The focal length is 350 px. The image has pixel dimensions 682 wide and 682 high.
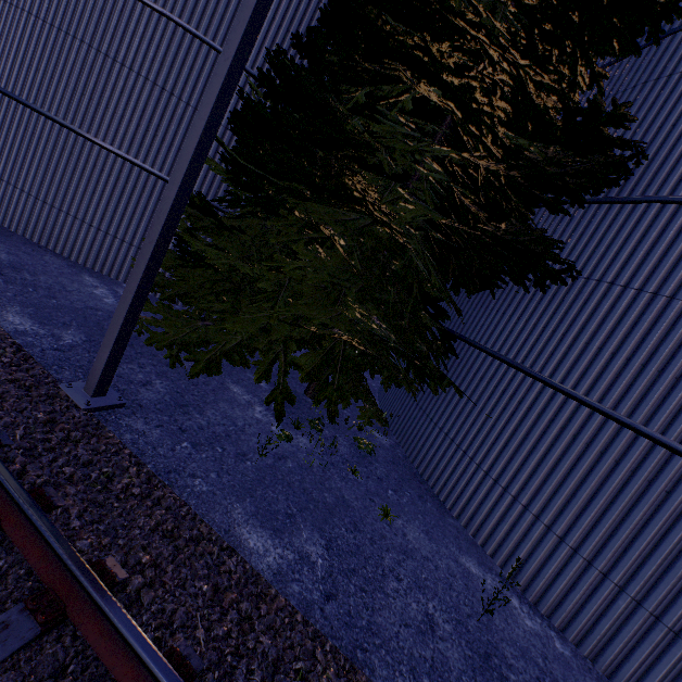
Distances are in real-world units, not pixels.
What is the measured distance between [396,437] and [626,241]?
564cm

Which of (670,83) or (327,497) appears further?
(670,83)

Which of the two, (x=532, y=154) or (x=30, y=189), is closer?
(x=532, y=154)

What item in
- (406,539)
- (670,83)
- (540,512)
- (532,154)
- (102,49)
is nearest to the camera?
(532,154)

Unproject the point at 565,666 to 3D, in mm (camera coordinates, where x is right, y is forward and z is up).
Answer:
(2589, 3975, -3760)

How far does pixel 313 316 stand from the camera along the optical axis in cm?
541

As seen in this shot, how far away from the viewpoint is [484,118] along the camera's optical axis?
419 cm

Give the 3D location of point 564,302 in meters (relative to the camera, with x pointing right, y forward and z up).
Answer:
(3.72, 5.79, 0.64)

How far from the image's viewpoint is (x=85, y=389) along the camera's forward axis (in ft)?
13.6

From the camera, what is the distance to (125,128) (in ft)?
26.3

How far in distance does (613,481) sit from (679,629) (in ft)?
5.09

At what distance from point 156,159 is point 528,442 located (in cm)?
982

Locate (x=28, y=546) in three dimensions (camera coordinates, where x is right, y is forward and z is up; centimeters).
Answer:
(-201, 224, -133)

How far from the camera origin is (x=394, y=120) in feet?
18.7

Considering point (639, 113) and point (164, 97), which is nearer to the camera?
point (639, 113)

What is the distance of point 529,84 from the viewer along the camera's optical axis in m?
5.07

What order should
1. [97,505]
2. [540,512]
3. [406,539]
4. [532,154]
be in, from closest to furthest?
[97,505] < [532,154] < [406,539] < [540,512]

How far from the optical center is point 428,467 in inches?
271

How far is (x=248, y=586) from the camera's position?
289cm

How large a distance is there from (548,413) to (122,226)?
993 cm

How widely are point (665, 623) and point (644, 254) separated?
4682 mm

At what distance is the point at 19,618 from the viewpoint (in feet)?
6.31

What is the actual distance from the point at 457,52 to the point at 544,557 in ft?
29.1
